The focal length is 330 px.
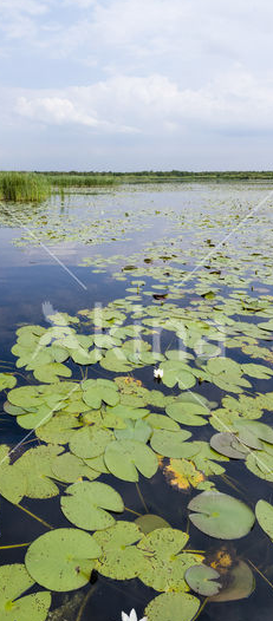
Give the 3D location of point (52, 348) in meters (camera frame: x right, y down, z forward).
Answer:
(-0.65, 0.30, 2.54)

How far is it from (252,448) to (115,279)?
10.9 feet

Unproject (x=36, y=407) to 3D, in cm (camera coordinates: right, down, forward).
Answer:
(-57, 56, 186)

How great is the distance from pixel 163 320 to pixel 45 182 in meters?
14.1

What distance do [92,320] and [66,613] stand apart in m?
2.42

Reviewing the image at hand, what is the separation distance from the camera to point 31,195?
14.6 metres

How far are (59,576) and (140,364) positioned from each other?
1.49 meters

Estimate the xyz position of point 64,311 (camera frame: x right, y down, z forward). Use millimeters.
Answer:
(-760, 11, 3504)

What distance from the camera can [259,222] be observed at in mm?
10665

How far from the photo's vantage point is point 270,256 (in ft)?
19.5

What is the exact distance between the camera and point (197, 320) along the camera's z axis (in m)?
3.19

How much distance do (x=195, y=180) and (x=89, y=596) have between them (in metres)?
65.3

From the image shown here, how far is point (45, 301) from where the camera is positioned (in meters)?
3.78

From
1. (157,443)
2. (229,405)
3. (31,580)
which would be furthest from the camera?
(229,405)

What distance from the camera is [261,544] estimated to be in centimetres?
116

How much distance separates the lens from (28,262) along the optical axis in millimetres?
5598

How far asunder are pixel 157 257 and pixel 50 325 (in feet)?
10.1

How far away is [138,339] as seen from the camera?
2.81 meters

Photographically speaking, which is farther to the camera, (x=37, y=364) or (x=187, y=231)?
(x=187, y=231)

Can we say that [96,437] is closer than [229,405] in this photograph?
Yes

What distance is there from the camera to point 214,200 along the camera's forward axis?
1810cm

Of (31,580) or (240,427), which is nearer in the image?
(31,580)

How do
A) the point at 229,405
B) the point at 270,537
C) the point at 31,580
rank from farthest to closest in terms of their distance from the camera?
1. the point at 229,405
2. the point at 270,537
3. the point at 31,580
